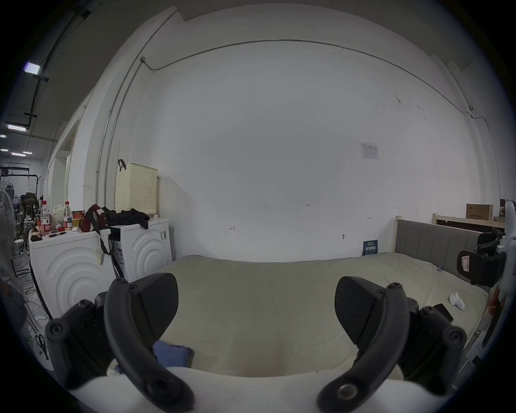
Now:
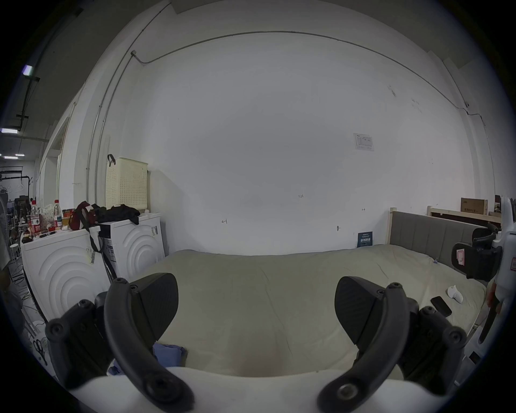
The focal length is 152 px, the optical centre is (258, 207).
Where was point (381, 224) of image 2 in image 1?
[386, 232]
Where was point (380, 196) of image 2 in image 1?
[385, 204]
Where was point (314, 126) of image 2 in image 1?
[321, 136]
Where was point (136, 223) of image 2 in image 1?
[146, 228]
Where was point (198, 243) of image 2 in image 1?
[206, 248]
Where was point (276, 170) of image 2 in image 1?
[284, 179]
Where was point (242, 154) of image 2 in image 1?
[251, 163]
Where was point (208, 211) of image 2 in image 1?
[217, 218]
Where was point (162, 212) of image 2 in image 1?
[171, 217]
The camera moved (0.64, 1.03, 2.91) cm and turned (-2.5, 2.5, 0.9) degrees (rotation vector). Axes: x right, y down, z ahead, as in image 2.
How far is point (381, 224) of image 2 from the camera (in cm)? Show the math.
Same point in image 1: (386, 232)
Lens distortion: too large to triangulate
Estimated depth: about 117.7 cm
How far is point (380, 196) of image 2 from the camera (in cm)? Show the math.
Same point in image 1: (385, 204)
Lens distortion: too large to triangulate
Estimated depth: about 116.4 cm
